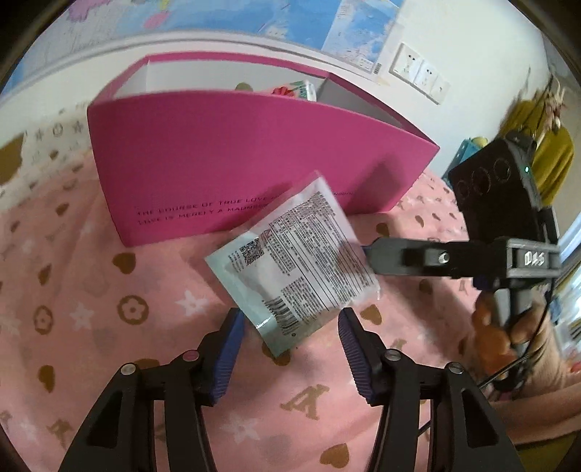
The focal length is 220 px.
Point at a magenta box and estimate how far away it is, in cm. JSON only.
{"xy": [236, 171], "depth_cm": 11.9}
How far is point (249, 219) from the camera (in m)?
0.16
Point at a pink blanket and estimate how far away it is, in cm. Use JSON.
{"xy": [109, 327], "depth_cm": 9.2}
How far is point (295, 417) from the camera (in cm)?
9.6
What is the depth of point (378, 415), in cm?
10.5
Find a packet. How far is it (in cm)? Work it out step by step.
Pixel: (296, 263)
Opposite edges: (235, 302), (352, 231)
Apparent size = sqrt((352 - 235)**2 + (302 - 231)**2) = 137 px
Physical size ~ 7.7 cm
Depth = focal length * physical size / apparent size = 220 * 7.7 / 137 = 12.4 cm
